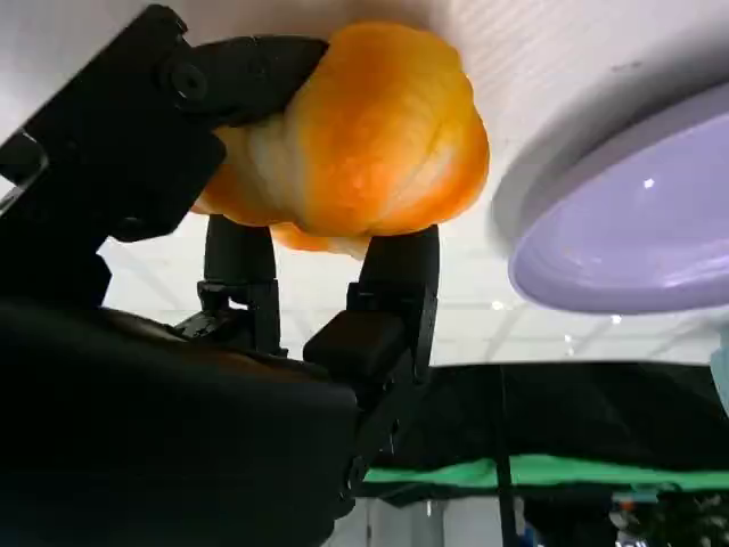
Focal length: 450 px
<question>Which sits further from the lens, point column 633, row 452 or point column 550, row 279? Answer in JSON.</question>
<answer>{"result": "point column 633, row 452"}</answer>
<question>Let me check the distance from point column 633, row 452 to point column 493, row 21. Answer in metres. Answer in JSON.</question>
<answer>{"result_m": 0.837}</answer>
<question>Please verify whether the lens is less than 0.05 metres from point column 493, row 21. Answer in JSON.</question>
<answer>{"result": false}</answer>
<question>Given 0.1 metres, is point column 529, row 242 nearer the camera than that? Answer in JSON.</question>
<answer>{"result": false}</answer>
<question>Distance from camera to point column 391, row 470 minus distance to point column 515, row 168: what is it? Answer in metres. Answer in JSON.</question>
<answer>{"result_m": 0.559}</answer>
